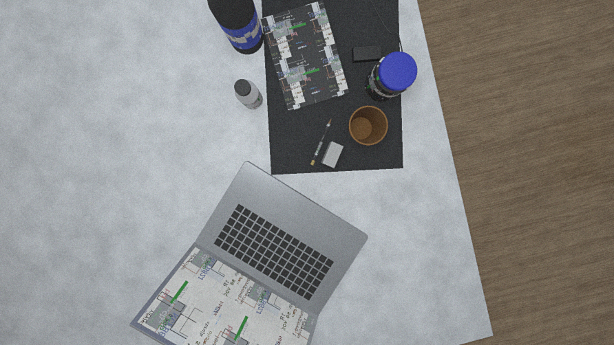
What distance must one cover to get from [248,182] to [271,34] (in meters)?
0.340

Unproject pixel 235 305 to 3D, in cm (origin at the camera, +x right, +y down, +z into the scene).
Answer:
(-15.4, 28.7, 69.7)

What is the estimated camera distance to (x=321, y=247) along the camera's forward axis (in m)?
0.761

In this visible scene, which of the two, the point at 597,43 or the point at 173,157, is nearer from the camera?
the point at 173,157

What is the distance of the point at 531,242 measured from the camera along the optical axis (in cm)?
167.0

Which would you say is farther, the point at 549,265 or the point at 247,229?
the point at 549,265

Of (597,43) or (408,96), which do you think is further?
(597,43)

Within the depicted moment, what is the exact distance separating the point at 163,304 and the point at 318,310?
0.345 metres

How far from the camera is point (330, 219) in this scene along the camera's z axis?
758mm

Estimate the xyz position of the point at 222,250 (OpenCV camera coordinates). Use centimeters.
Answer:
(-19.7, 18.3, 75.5)

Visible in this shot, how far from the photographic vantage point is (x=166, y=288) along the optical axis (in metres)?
0.654

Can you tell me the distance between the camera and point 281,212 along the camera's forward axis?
753 millimetres

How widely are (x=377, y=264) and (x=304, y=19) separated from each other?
0.597 meters

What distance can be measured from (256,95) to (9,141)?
593 mm

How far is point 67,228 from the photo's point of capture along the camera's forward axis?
2.475 feet

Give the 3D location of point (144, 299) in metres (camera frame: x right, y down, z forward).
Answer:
(-0.388, 0.303, 0.770)

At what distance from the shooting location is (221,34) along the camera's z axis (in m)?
0.735

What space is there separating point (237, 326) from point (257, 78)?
54.1cm

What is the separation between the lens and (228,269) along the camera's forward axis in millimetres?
745

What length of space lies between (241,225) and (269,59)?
0.388m

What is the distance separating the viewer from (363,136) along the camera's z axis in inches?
29.68
